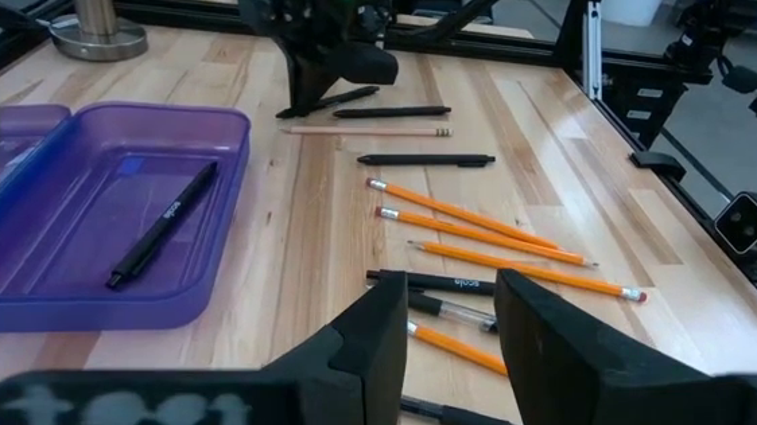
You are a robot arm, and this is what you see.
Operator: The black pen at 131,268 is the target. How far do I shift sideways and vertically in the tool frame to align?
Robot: Left by 19 cm; down by 7 cm
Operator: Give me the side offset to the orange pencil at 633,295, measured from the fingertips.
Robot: Right by 16 cm
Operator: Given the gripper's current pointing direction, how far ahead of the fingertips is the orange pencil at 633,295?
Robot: 20 cm
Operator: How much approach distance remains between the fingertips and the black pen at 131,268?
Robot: 15 cm
